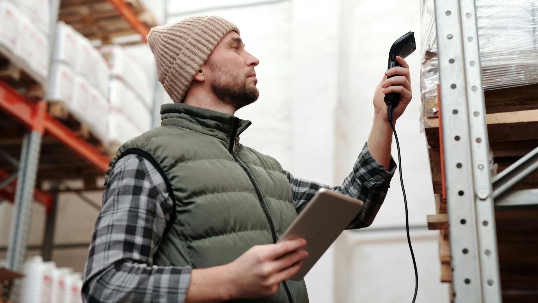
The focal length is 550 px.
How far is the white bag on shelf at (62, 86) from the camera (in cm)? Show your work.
Opposite edges: (64, 64), (56, 101)
Real size ≈ 36.1 cm
Size in the image = sqrt((64 - 56)^2 + (101 - 64)^2) = 38 px
Depth = focal length * real size / size in the image = 550 * 36.1 / 38 = 522.5 cm
